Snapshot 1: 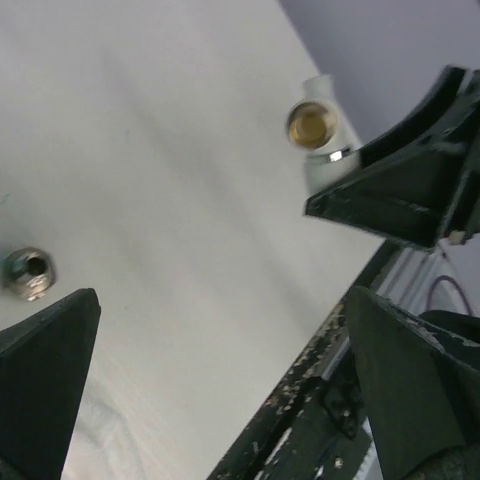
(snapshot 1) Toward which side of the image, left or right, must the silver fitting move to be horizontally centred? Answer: right
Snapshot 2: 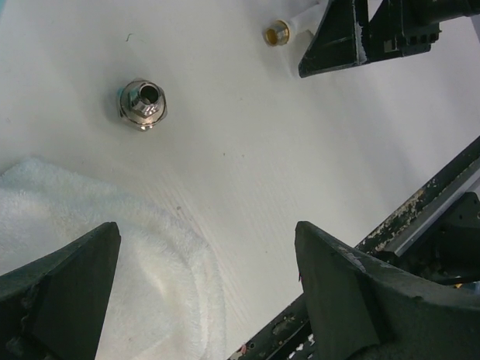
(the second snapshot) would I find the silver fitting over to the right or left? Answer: left
